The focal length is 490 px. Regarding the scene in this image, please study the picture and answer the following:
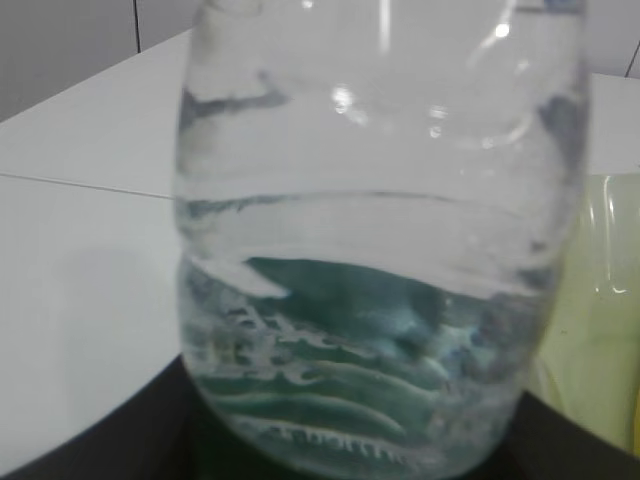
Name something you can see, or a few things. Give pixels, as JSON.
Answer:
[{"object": "water bottle", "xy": [380, 251]}]

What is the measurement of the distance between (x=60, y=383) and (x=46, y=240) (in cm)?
9.4

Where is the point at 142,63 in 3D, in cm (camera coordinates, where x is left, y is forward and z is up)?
(18.7, 52.0, 16.8)

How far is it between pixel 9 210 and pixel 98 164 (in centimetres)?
6.9

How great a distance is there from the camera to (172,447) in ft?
0.234

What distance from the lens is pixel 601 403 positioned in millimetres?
174

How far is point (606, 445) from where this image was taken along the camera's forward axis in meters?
0.069

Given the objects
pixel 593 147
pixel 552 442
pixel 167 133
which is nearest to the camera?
pixel 552 442

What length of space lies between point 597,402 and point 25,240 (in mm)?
246

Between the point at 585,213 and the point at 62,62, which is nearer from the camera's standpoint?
the point at 585,213

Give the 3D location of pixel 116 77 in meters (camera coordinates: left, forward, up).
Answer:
(0.193, 0.471, 0.139)

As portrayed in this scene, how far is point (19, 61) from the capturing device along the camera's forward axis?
0.855 meters

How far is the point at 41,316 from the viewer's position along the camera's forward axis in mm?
186

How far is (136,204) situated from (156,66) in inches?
11.79

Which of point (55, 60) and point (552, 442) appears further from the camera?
point (55, 60)

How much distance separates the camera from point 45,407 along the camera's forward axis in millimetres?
152

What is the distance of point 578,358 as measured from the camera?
190 millimetres

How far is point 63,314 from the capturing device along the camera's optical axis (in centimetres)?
18.9
